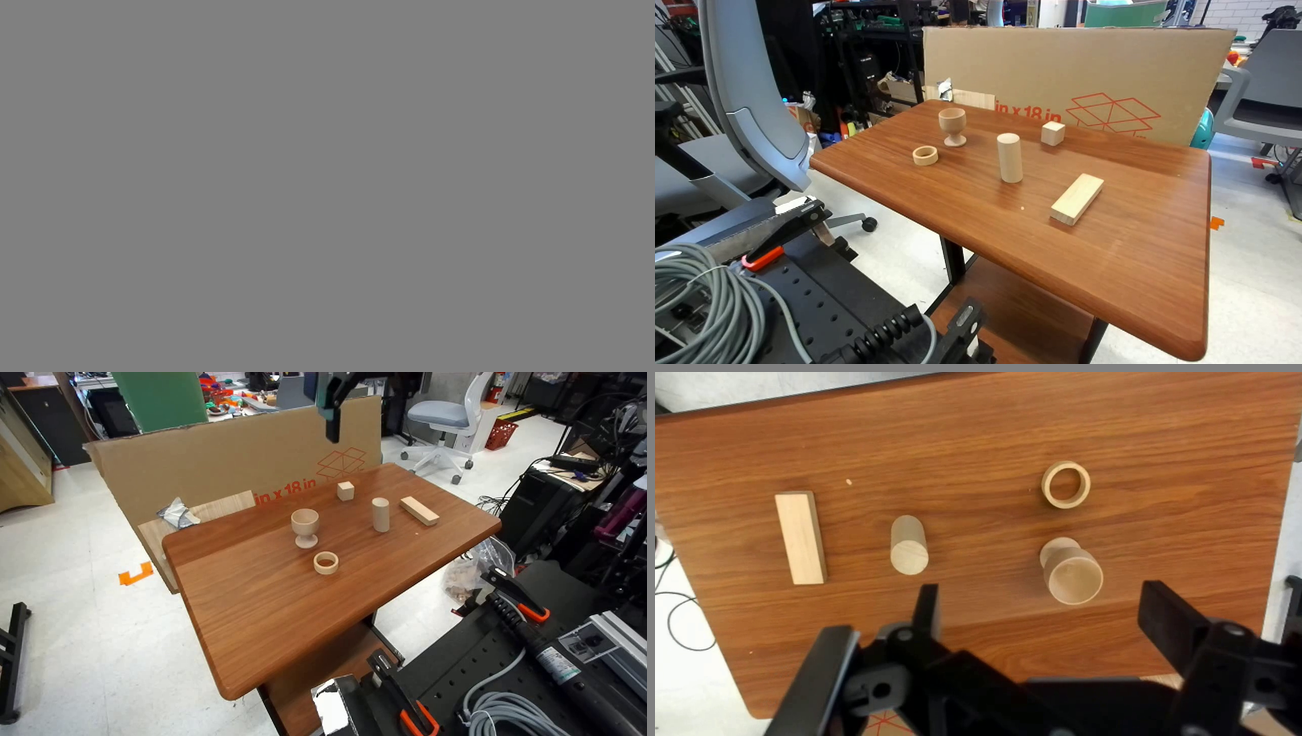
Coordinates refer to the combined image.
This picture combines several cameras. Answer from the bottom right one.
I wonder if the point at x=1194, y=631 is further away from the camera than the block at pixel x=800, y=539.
no
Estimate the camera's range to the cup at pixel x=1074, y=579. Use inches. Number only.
13.4
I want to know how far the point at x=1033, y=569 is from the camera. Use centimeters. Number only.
39.4
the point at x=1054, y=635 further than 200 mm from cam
yes
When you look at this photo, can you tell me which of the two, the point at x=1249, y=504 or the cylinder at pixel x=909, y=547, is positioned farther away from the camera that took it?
point at x=1249, y=504
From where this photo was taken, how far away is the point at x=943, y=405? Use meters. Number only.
0.331
